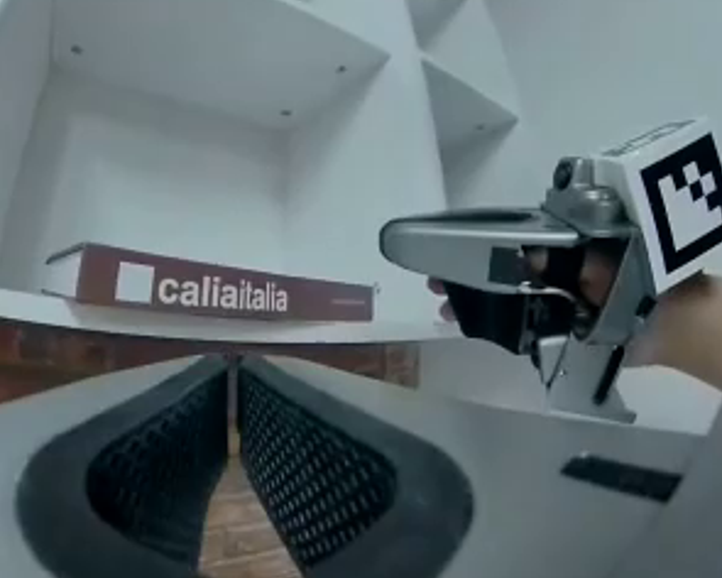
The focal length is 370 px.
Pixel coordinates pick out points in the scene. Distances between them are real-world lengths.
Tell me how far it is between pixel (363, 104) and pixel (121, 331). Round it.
About 15 inches
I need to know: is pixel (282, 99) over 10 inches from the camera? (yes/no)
Yes
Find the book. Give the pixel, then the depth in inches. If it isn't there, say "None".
(221, 285), 8 inches
